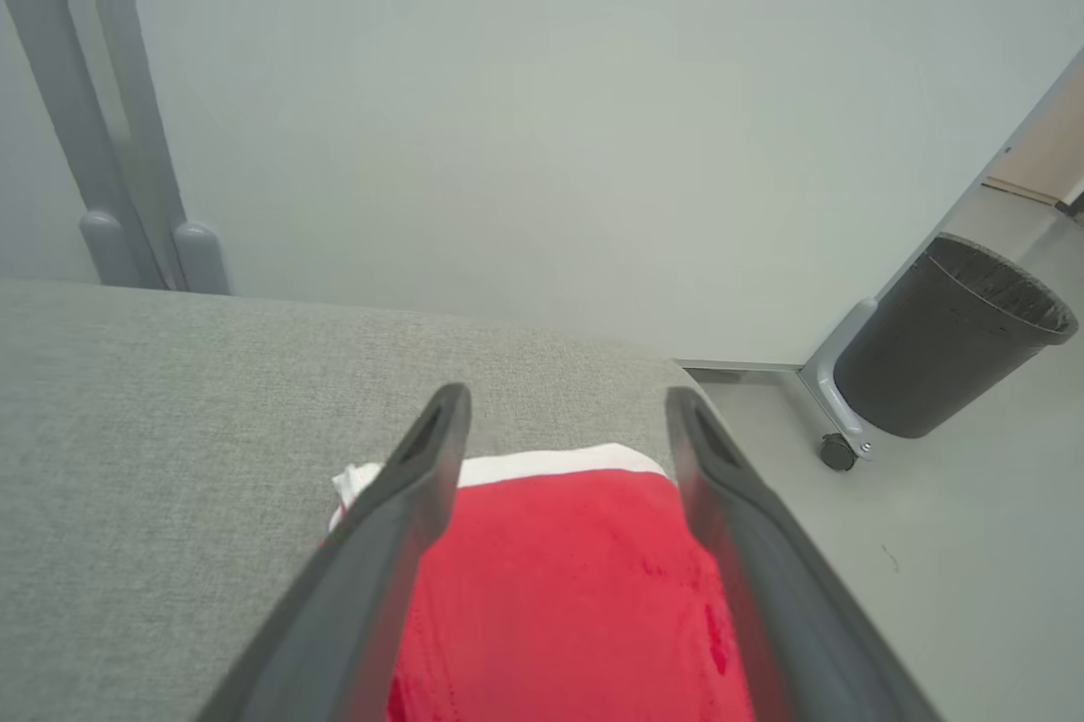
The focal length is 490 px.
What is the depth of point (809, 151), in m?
0.595
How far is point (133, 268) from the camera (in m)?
0.541
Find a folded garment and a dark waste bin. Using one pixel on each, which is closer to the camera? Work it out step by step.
Folded garment: pixel (560, 581), depth ≈ 18.6 cm
Dark waste bin: pixel (951, 342), depth ≈ 78.8 cm
Comparison: 18.6 < 78.8
Answer: folded garment
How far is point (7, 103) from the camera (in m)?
0.410
